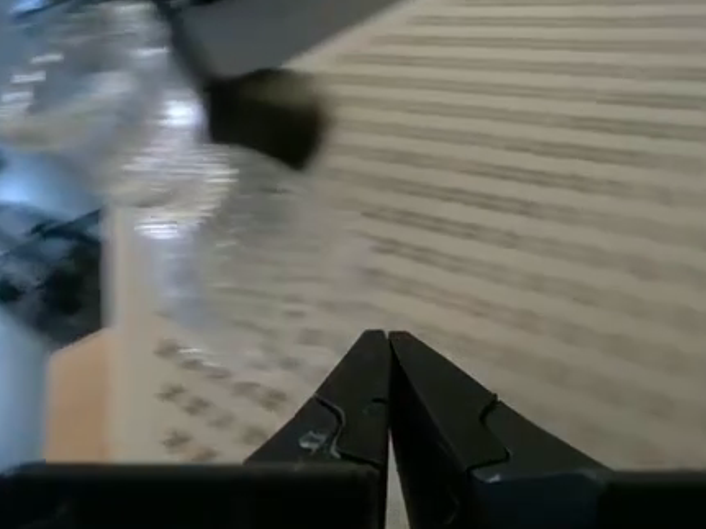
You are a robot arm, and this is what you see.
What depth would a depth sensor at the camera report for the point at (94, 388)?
39.1 centimeters

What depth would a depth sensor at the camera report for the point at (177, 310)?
18.5 centimeters

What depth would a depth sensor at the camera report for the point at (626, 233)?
14.5 centimeters

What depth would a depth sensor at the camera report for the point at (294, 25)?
212.9 centimeters

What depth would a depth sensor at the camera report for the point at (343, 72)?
22.2 centimeters

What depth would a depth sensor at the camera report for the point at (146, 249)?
20.1 centimeters

